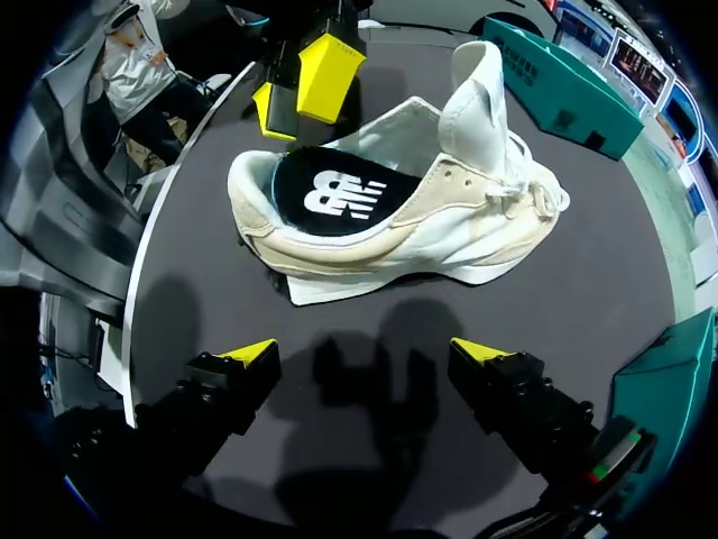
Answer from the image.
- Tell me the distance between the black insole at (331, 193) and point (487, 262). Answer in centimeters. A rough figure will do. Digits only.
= 12
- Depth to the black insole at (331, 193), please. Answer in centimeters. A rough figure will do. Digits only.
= 14
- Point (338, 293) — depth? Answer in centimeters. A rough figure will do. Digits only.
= 19
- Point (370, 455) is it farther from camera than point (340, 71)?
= Yes.
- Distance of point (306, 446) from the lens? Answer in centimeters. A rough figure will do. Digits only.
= 15
